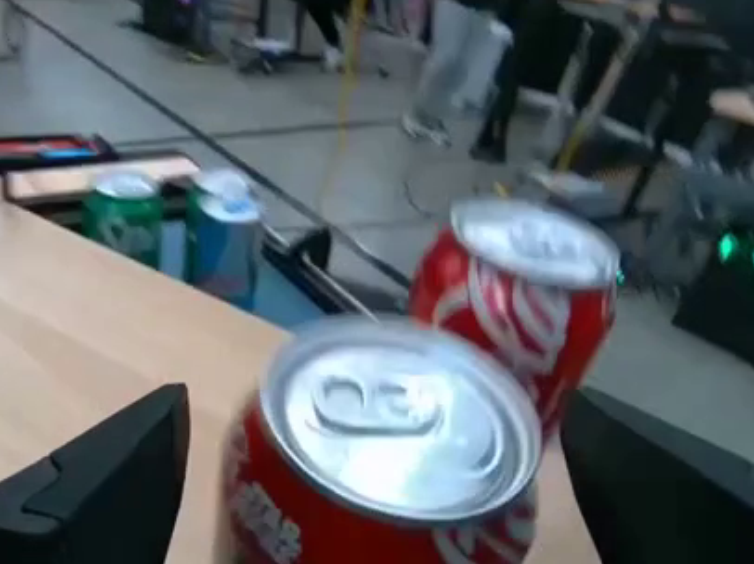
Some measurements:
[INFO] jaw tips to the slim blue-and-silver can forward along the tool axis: 40 cm
